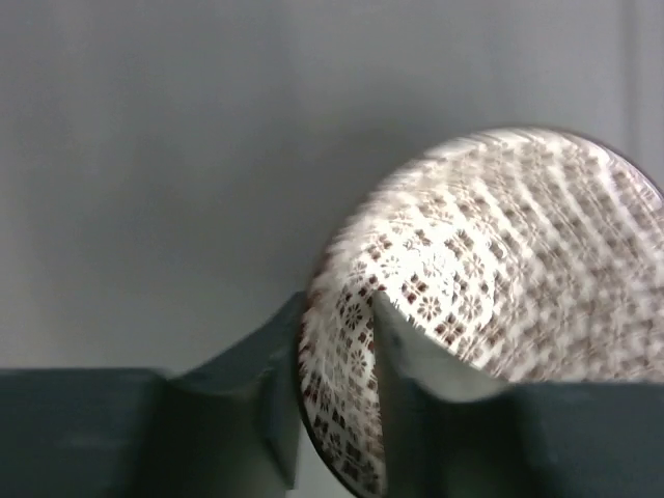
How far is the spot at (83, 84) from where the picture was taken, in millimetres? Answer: 137 mm from the camera.
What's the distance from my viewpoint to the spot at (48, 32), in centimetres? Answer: 13.3 cm or so.
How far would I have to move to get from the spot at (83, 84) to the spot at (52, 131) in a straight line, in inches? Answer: About 0.8 in apart.
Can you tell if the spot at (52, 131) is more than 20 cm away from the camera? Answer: nope
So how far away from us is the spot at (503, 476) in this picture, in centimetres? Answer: I'd say 3.5 cm.
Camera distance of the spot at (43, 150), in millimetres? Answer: The spot at (43, 150) sits about 138 mm away.
